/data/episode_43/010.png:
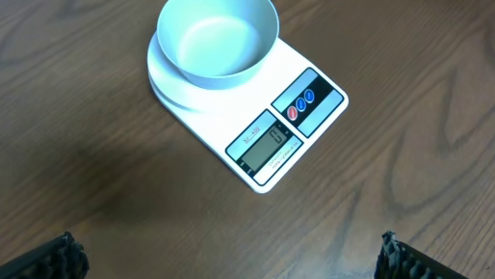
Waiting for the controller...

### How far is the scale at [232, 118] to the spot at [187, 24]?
0.116m.

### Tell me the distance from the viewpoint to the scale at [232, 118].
0.339m.

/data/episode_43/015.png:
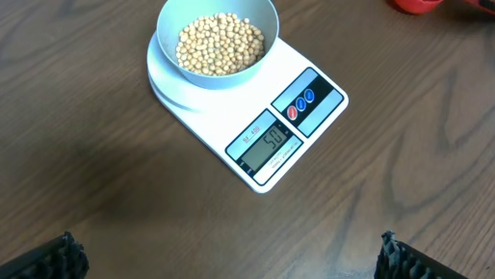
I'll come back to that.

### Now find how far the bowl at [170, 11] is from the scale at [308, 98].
0.174m.

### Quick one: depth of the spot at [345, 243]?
0.319m.

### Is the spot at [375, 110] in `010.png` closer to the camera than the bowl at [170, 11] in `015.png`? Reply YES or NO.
NO.

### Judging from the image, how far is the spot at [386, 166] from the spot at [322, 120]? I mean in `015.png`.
0.087m.

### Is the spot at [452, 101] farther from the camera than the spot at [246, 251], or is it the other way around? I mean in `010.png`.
The spot at [452, 101].

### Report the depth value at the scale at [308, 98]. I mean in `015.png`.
0.355m.

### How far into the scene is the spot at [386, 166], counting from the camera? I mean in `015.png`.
0.349m.

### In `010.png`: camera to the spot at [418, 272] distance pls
0.081m.

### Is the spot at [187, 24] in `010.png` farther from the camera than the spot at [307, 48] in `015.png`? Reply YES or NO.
NO.

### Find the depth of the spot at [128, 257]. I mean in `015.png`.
0.308m.

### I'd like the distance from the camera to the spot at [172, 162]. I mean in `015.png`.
0.344m.

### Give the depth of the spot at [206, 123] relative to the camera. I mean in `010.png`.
0.336m.

